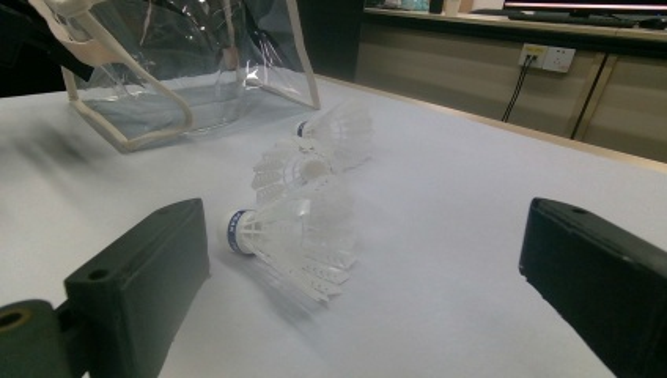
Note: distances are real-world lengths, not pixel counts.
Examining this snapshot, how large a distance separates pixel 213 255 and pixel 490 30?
5.193 feet

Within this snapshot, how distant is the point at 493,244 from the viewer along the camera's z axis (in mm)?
227

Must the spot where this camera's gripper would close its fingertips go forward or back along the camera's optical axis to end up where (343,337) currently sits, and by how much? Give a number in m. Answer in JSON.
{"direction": "forward", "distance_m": 0.049}

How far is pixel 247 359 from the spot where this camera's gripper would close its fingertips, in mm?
90

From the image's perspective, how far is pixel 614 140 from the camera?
1269 millimetres

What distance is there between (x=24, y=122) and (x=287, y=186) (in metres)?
0.34

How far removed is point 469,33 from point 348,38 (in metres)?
0.59

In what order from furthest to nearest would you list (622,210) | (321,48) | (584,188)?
1. (321,48)
2. (584,188)
3. (622,210)

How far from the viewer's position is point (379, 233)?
0.23 m

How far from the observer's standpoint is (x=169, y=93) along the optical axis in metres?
0.31

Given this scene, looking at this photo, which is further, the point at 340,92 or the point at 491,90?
the point at 491,90

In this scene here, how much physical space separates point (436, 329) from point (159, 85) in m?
0.29

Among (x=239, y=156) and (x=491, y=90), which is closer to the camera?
(x=239, y=156)

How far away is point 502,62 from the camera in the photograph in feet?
4.69

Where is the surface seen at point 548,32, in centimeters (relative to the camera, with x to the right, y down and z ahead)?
(81.6, -59.3, 128.7)

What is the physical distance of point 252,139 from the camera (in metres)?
0.37

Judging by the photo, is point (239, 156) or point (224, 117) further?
point (224, 117)

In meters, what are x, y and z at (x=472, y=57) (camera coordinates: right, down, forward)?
(0.616, -0.579, 1.504)

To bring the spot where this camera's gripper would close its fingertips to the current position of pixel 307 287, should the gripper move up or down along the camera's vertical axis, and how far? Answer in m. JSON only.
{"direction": "down", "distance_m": 0.044}

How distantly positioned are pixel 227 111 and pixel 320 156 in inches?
9.00

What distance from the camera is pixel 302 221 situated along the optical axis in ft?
0.51

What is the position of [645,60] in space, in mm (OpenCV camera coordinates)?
(1052, -430, 1146)

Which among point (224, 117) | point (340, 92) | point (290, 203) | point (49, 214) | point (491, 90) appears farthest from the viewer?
point (491, 90)

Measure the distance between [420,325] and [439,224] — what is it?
0.307ft

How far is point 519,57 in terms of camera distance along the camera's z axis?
4.512 ft

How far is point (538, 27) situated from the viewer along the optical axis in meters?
1.29

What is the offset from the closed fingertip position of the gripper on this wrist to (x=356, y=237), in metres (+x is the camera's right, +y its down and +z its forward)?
(0.007, 0.026, 0.117)
